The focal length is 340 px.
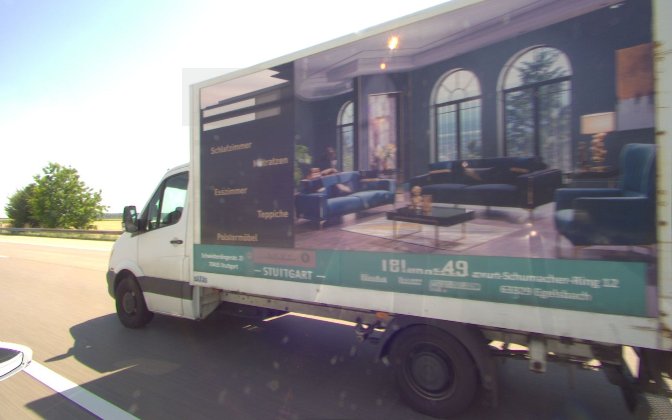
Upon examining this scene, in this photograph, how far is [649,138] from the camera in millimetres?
1913

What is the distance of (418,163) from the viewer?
255 centimetres

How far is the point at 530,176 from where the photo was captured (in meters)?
2.18

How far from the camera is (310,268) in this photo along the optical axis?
303 cm

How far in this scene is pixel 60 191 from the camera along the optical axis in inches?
1475

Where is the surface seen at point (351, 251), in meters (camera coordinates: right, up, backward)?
(0.12, -0.27, -2.83)

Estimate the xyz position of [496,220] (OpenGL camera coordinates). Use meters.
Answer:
(1.06, -0.03, -2.27)

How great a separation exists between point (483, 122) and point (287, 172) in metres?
1.69

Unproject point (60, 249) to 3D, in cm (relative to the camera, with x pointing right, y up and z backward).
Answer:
(-1401, -162, -1747)

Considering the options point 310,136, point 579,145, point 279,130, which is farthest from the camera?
point 279,130

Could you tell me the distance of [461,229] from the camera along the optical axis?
7.90 ft

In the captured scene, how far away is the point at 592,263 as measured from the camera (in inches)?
79.5

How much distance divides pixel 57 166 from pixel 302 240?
155 ft

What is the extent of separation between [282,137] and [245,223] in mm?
1033

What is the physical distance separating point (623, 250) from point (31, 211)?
5545 centimetres

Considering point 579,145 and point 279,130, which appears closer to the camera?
point 579,145

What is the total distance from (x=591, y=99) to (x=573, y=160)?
1.17ft

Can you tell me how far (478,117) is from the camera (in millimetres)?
2356

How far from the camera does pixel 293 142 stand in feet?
10.3

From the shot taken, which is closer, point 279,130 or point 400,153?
point 400,153

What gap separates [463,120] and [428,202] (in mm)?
601

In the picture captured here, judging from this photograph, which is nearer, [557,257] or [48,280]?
[557,257]

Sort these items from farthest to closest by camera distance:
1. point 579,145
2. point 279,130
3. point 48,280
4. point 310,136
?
point 48,280 → point 279,130 → point 310,136 → point 579,145
